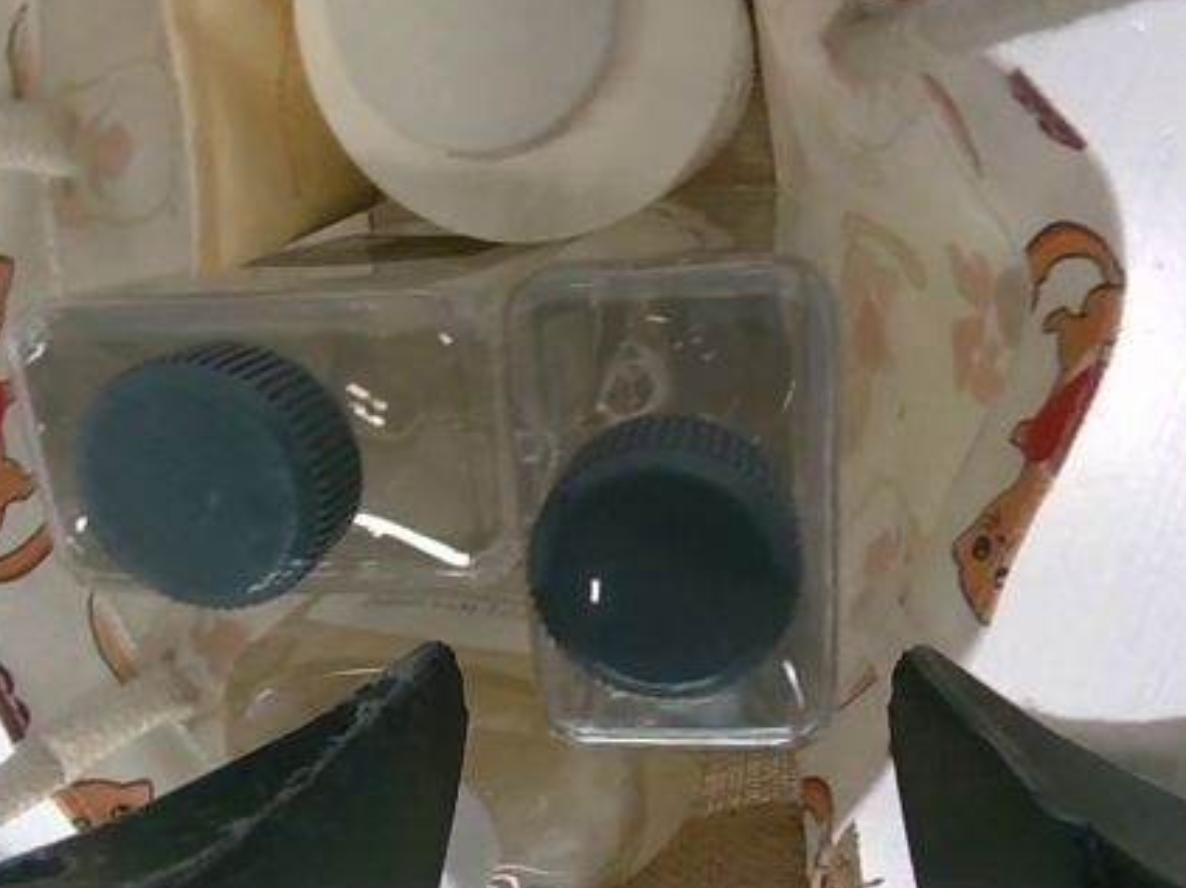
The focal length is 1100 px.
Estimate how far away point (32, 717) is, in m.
0.202
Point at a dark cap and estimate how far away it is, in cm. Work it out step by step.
Pixel: (217, 456)
Opposite edges: (88, 515), (354, 436)
Apparent size = √((354 − 88)² + (515 − 436)²) = 277 px
True size ≈ 3.7 cm
Depth = focal length × true size ÷ apparent size = 1100 × 3.7 ÷ 277 = 14.7 cm
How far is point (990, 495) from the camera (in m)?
0.184
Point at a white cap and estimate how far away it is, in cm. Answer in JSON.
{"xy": [524, 32], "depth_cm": 14.6}
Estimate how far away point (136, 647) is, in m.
0.217
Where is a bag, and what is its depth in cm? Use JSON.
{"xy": [937, 186], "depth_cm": 18.5}
